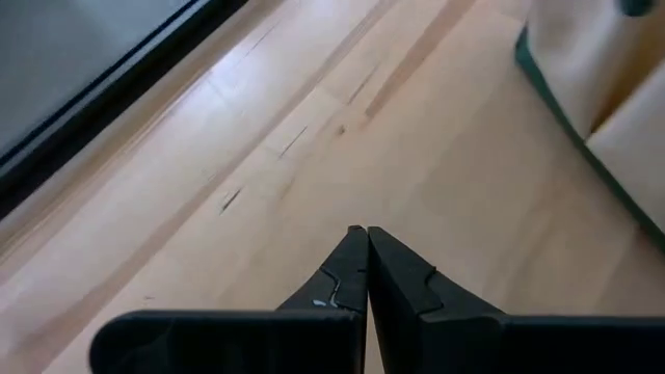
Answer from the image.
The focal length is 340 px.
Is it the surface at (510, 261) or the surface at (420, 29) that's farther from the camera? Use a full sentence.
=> Depth comparison of the surface at (510, 261) and the surface at (420, 29): the farther is the surface at (420, 29).
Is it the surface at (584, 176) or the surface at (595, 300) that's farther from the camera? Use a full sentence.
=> Depth comparison of the surface at (584, 176) and the surface at (595, 300): the farther is the surface at (584, 176).
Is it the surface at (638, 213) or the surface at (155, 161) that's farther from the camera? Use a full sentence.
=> Depth comparison of the surface at (638, 213) and the surface at (155, 161): the farther is the surface at (155, 161).
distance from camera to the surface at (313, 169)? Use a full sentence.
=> Measured from the camera, the surface at (313, 169) is 7.4 inches away.
